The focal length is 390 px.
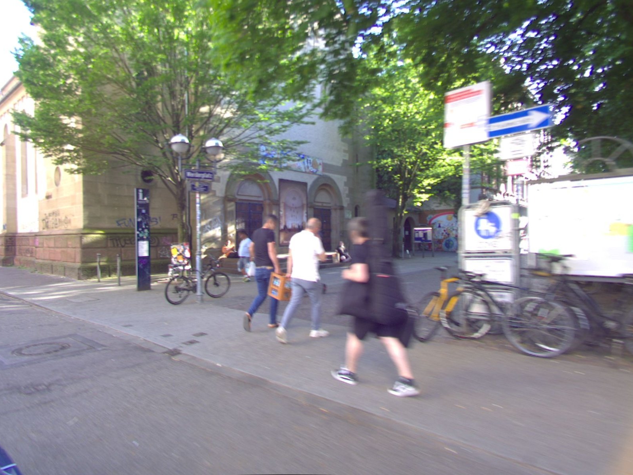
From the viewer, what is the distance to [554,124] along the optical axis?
202 inches

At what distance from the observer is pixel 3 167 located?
1997 centimetres

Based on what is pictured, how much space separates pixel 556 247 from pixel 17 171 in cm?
2446

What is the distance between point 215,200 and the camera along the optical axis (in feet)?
54.6

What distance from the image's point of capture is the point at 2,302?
8535 millimetres

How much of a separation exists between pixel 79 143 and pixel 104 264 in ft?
14.5

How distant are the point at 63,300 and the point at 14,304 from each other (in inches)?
37.1

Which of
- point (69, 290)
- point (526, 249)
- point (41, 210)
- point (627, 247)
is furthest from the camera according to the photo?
point (41, 210)

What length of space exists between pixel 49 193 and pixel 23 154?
6704mm

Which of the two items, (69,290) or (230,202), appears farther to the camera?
(230,202)

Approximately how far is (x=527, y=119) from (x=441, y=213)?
30.0 m

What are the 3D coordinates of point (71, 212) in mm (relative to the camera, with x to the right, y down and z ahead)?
(-8973, -890, 13876)

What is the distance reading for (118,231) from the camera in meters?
14.1

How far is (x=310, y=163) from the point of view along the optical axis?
70.8 ft

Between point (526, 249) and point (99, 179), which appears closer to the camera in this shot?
point (526, 249)

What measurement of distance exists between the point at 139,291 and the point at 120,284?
173 centimetres

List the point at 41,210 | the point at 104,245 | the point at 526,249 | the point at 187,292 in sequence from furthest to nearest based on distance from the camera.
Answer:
1. the point at 41,210
2. the point at 104,245
3. the point at 187,292
4. the point at 526,249

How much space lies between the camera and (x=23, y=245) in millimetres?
18997

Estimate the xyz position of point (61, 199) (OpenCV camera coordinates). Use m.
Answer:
(-9.76, -1.42, 14.49)

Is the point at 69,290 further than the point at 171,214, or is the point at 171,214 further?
the point at 171,214

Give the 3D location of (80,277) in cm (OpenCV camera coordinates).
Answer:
(-798, 133, 1284)

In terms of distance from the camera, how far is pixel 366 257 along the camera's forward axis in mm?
3707

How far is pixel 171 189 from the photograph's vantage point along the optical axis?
1294 centimetres
